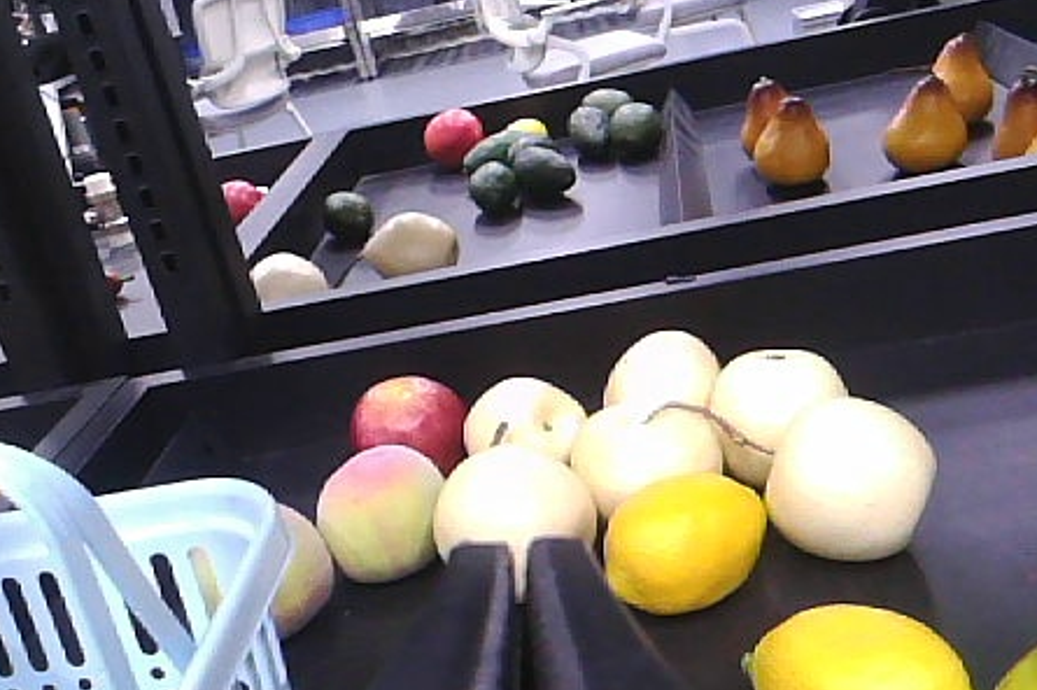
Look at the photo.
Input: If the camera pans right, does the pear leave the frame later or earlier than whatever is at the centre right now?
Options: later | earlier
Output: later
Input: If the pear is ranked as more distant from the camera than the lemon, is that ranking wrong or correct?
Options: correct | wrong
Output: correct
Input: As a diptych made by cutting this image in two, which panel shows the pale round fruit seen at column 854, row 467, left or right?
Options: left | right
Output: right
Input: If something moved straight from the lens to each object at the same pace, which trip, to the pear or the lemon, would be slower?
Options: the lemon | the pear
Output: the pear
